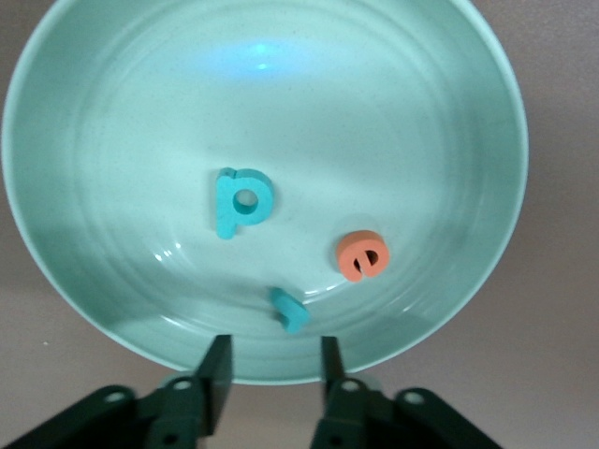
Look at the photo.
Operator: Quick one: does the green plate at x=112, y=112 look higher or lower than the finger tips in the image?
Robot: higher
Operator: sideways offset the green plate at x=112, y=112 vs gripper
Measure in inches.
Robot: left by 2.4
